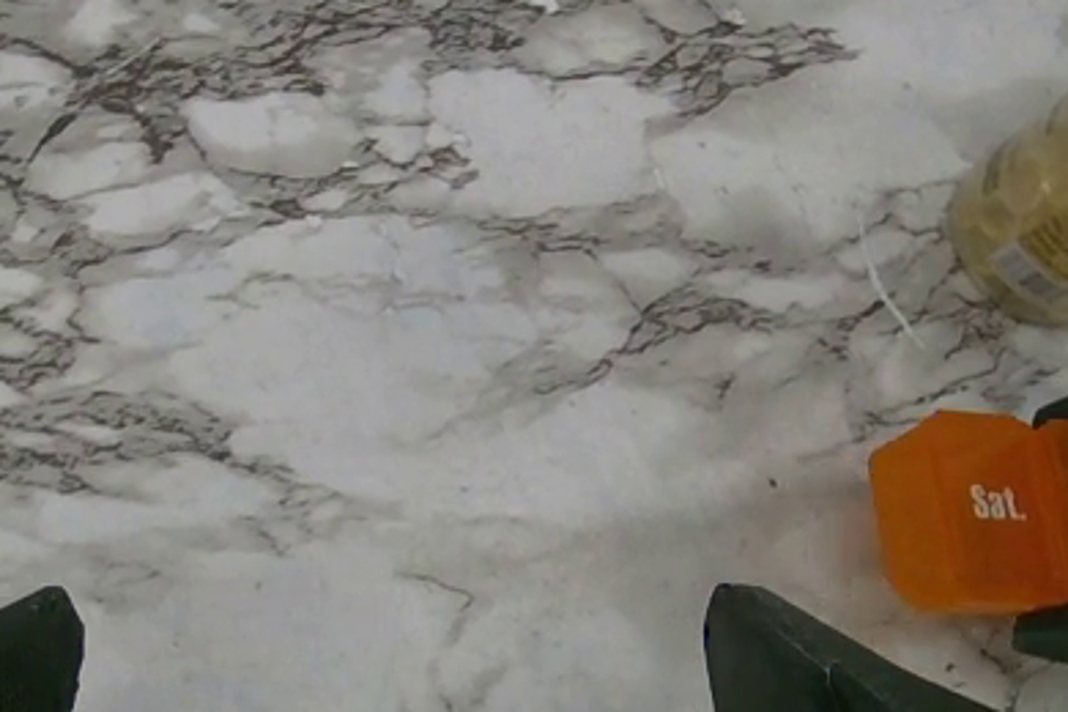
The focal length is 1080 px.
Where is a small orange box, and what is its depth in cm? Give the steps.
Pixel: (1003, 516)
Edge pixels: (1004, 417), (1039, 605)
Span in pixels = √((1039 - 1004)² + (605 - 417)²) = 191 px
True span ≈ 3.8 cm
Depth = focal length × true span / span in pixels = 1080 × 3.8 / 191 = 21.5 cm
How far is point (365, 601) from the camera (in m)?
0.226
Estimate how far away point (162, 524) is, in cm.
22.1
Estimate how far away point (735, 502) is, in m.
0.252
